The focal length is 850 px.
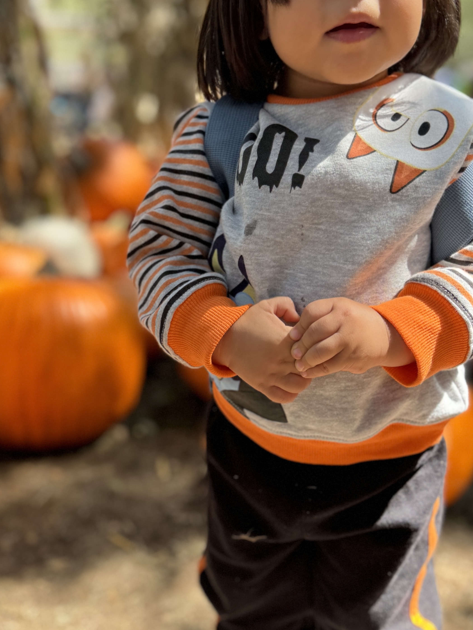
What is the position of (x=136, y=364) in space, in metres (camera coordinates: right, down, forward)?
(-0.35, 0.17, 2.98)

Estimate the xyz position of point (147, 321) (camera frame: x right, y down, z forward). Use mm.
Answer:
(-128, 8, 1234)

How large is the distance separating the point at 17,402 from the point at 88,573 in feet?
2.40

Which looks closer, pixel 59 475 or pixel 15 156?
pixel 59 475

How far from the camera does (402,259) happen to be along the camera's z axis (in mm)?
1194

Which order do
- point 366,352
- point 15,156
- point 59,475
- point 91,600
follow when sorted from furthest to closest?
point 15,156, point 59,475, point 91,600, point 366,352

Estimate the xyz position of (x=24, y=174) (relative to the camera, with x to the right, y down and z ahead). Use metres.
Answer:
(-1.02, -0.68, 4.08)

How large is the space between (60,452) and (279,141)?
197 centimetres

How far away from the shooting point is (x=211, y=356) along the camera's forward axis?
1130mm

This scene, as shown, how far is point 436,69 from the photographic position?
134 cm

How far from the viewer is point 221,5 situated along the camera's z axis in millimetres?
1244

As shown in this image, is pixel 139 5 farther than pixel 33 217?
Yes

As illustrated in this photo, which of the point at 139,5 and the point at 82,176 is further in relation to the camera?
the point at 139,5

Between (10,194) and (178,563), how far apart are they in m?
2.31

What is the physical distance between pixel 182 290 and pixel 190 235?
14cm

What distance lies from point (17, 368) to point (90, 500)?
498 mm

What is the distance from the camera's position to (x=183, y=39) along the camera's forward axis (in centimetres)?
595

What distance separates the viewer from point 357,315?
103 cm

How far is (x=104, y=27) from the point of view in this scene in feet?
21.7

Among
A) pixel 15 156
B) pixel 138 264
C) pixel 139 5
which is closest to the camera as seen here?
pixel 138 264

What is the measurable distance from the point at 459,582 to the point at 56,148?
292 centimetres

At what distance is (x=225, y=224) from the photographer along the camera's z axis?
1.26 m

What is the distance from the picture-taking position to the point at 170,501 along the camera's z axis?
8.56 ft
